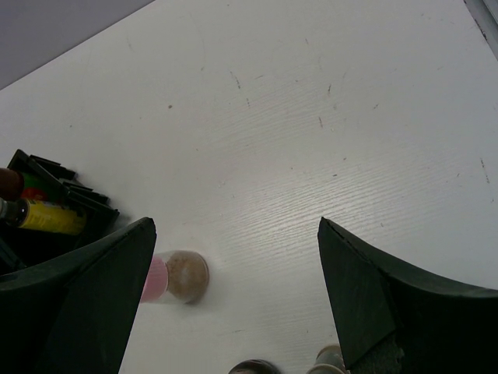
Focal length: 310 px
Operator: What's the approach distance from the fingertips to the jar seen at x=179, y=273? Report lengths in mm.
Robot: approximately 59 mm
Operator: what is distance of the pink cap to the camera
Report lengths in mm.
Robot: approximately 296 mm
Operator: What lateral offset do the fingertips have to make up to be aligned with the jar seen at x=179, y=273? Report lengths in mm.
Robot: left: 70 mm
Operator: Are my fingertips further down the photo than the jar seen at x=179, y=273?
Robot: no
